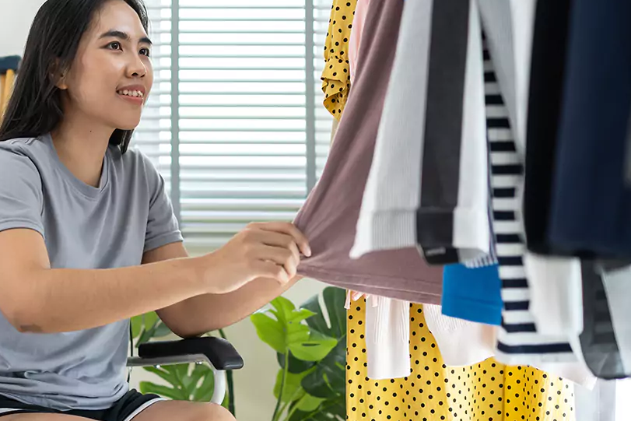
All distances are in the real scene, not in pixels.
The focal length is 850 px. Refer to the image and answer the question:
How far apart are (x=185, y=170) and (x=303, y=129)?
347mm

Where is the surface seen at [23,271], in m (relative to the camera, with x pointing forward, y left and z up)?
(1.13, 0.40, -0.08)

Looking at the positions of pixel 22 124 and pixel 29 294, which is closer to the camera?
pixel 29 294

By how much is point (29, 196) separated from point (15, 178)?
4 centimetres

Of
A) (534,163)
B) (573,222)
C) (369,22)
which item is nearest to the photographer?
(573,222)

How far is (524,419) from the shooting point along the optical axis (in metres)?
1.54

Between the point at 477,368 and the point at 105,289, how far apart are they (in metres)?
0.78

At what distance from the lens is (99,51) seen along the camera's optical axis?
1418mm

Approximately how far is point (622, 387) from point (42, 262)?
1061mm

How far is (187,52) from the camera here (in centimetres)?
237

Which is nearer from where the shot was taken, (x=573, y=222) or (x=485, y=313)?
(x=573, y=222)

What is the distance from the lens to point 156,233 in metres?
1.55

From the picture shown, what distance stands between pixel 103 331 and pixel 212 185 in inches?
40.3

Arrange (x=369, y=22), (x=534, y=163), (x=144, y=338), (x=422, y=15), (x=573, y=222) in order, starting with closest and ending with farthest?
(x=573, y=222) → (x=534, y=163) → (x=422, y=15) → (x=369, y=22) → (x=144, y=338)

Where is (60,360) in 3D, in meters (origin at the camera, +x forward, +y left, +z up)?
(1.32, 0.40, -0.24)

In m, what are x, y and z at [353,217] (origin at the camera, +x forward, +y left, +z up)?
(1.05, -0.05, -0.01)

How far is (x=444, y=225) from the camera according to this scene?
2.26 feet

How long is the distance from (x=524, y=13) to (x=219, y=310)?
2.75 ft

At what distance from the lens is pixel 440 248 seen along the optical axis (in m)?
0.70

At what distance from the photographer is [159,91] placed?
2.37 meters

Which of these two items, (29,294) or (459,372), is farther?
(459,372)

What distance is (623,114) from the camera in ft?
1.68

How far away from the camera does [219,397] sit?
1.42m
